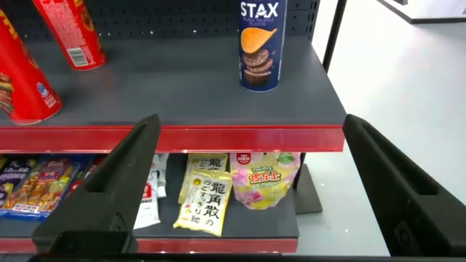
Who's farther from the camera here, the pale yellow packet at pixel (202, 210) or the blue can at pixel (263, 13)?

the pale yellow packet

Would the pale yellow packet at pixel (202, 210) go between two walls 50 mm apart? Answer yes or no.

no

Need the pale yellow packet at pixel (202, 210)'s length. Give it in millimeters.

about 189 mm

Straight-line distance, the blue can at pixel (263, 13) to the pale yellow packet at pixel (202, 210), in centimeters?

about 54.9 cm

